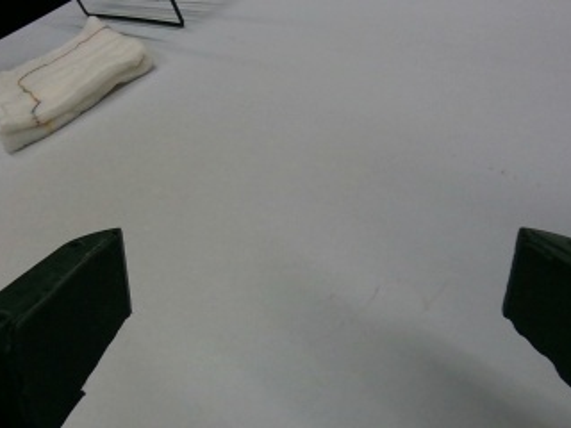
From the viewpoint of this photo, the spot at pixel 49,266 is 7.2 centimeters away.
The z-distance from the camera to the spot at pixel 81,366 is 7.2 centimeters.
The depth offset of the spot at pixel 9,222 relative to the spot at pixel 68,357 is 16.7 centimeters.
